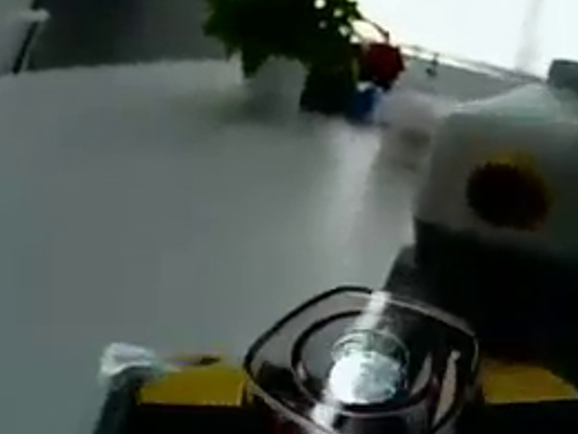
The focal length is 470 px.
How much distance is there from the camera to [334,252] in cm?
47.1

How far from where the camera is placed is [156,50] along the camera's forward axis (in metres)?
2.525

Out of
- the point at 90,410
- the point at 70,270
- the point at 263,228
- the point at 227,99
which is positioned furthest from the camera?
the point at 227,99

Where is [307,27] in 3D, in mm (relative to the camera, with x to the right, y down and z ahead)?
(33, -377, 890)

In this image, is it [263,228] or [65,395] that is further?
[263,228]

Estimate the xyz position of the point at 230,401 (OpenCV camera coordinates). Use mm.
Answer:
(-13, 39, 93)

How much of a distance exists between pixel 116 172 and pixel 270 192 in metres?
0.197

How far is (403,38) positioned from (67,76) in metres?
1.608

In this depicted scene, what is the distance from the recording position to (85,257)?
0.383 metres

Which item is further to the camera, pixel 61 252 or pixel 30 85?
pixel 30 85

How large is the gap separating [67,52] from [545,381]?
3.269 m

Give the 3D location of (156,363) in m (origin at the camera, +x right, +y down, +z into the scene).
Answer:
(-0.087, 0.096, 0.289)

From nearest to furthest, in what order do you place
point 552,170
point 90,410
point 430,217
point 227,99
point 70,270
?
point 552,170, point 430,217, point 90,410, point 70,270, point 227,99

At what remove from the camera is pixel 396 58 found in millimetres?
1333

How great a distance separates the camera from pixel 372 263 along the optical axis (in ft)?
1.509

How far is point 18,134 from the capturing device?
61.5 cm

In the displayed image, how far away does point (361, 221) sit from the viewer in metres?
0.552

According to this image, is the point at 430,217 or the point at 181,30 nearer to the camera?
the point at 430,217

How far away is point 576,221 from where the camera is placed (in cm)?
12.5

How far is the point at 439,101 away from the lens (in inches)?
29.46

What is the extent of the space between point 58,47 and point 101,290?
3042 mm

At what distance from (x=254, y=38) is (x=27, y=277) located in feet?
2.279

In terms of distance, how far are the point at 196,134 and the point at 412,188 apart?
360 millimetres
